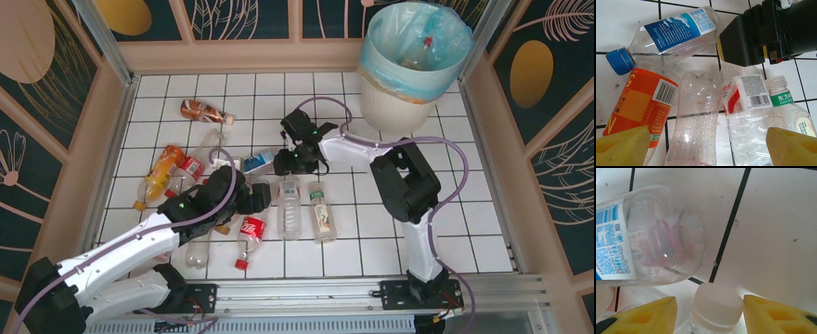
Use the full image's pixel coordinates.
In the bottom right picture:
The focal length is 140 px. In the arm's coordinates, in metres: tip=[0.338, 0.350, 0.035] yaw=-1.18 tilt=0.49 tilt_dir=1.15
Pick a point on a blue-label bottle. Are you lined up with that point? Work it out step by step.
Blue-label bottle: at (648, 244)
Spot straight below the gripper: (718, 291)
Error right in the image ≈ -0.017 m
Error up in the image ≈ 0.042 m
Image right, in the arm's axes = (cos(yaw), sin(yaw)) = (cos(-1.18), sin(-1.18)) = (0.381, -0.925)
Image up, in the arm's axes = (-sin(yaw), cos(yaw)) = (0.925, 0.381)
Move = error right · image right + error up · image up = -0.017 · (0.381, -0.925) + 0.042 · (0.925, 0.381) = (0.032, 0.032) m
New position = tip + move = (0.338, 0.350) + (0.032, 0.032) = (0.370, 0.382) m
Distance to move = √(0.032² + 0.032²) = 0.045 m
Lined up (within 0.02 m)? 0.045 ≥ 0.02, so no
